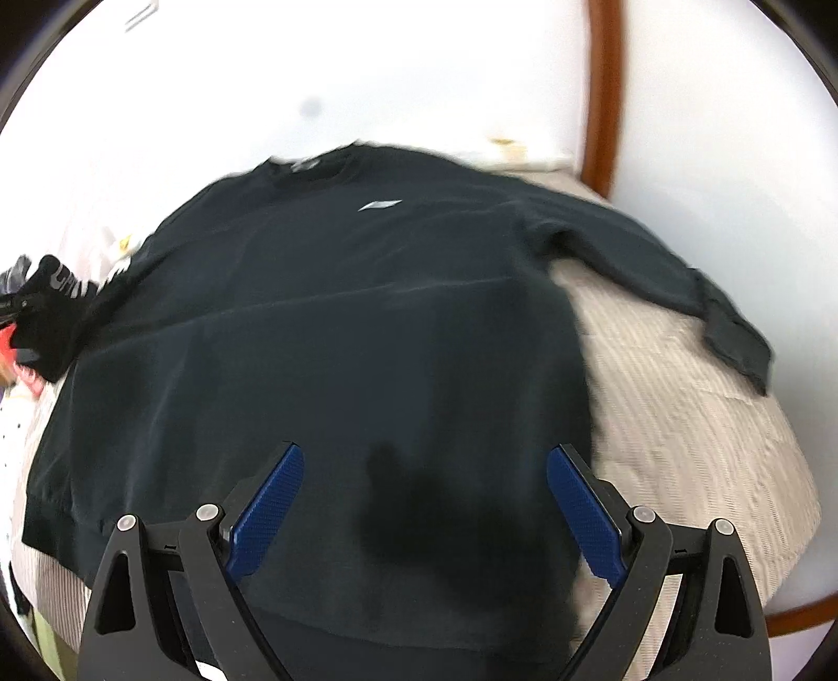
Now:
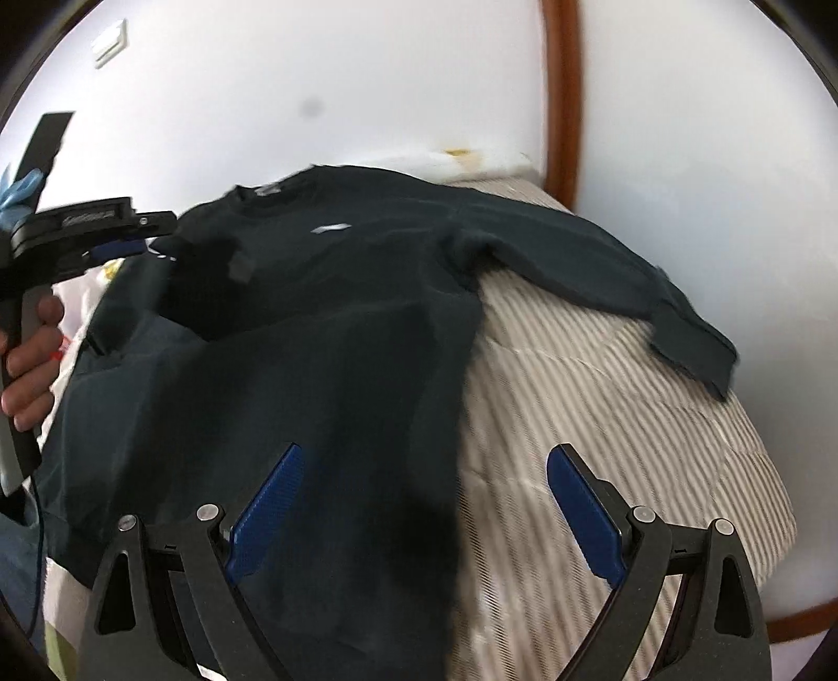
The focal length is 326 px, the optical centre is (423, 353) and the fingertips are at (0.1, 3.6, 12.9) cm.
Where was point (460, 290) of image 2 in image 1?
[539, 274]
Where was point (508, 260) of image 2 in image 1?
[578, 249]
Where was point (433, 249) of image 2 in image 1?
[502, 233]
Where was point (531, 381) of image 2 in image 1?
[605, 368]
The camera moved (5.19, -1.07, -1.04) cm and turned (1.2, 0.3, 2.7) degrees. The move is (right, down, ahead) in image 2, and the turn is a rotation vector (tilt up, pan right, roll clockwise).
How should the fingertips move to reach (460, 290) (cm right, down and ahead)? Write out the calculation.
In image 1: (539, 274)
Lens distortion: too large to triangulate
Depth: about 24.1 cm
Right of the camera: about 2.8 cm
Down from the camera: about -4.8 cm
Offset = (right, down, depth) - fingertips = (2.8, -4.8, 24.1) - (0.1, 3.6, 12.9) = (2.7, -8.4, 11.2) cm
If I closed now, would that point be between the fingertips? no
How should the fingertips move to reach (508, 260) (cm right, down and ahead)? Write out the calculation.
In image 1: (578, 249)
Lens distortion: too large to triangulate
Depth: about 26.4 cm
Right of the camera: about 7.3 cm
Down from the camera: about -8.0 cm
Offset = (right, down, depth) - fingertips = (7.3, -8.0, 26.4) - (0.1, 3.6, 12.9) = (7.2, -11.6, 13.5) cm
If I closed now, would that point be between the fingertips? no
